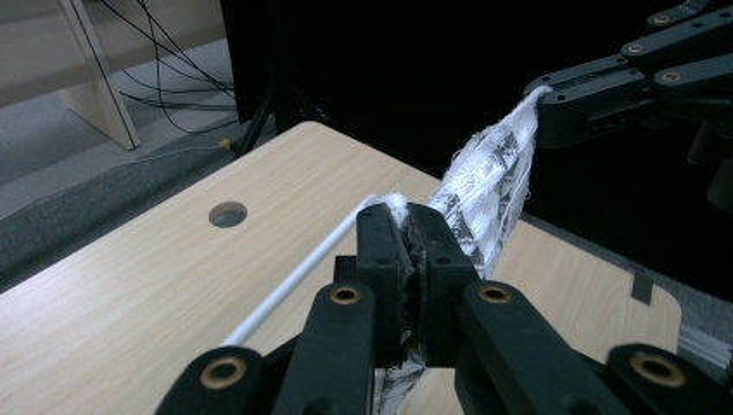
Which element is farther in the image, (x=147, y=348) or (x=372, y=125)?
(x=372, y=125)

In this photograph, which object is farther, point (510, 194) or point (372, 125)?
point (372, 125)

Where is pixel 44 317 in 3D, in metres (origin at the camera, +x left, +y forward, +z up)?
(0.326, 0.376, -0.111)

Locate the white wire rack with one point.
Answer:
(294,277)

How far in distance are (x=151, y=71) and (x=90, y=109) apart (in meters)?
0.54

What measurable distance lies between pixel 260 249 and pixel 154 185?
1.18 meters

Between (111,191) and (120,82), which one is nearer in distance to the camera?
(111,191)

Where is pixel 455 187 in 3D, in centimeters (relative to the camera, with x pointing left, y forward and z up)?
(-3.3, 13.8, 0.7)

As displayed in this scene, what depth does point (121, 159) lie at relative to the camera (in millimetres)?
1513

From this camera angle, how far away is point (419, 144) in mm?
1247

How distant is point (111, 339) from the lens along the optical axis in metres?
0.36

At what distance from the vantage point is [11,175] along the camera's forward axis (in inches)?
55.17

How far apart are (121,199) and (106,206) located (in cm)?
5.4

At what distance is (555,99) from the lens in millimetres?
140

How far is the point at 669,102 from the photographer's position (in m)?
0.13

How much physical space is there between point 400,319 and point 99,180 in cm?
168.9

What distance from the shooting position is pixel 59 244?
3.919 feet

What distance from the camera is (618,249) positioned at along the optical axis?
41.74 inches
